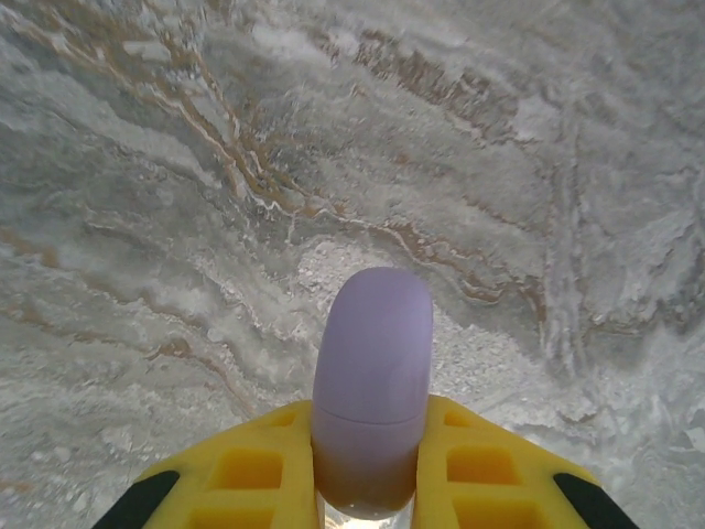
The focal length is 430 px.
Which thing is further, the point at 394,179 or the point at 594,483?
the point at 394,179

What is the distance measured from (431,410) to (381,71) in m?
0.193

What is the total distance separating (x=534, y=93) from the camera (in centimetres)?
29.2

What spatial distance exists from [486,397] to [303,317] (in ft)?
0.382

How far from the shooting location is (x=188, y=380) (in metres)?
0.159

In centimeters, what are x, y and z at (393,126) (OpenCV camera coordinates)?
(1.9, -7.2, 22.5)

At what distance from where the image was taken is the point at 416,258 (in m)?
0.222

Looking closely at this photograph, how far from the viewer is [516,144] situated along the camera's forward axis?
27.4cm

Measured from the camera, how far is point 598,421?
0.284 metres

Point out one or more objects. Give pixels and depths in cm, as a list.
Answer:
- marble table (165, 165): 16.4 cm
- lilac case (372, 353): 7.0 cm

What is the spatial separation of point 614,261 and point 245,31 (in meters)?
0.289

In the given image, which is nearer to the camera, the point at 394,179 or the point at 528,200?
the point at 394,179

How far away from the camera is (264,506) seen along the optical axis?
5.5 centimetres

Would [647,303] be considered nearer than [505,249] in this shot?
No

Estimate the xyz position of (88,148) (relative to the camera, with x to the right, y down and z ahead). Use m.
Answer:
(-0.095, -0.041, 0.152)

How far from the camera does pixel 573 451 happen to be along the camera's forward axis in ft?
0.876

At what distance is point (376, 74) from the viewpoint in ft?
0.732
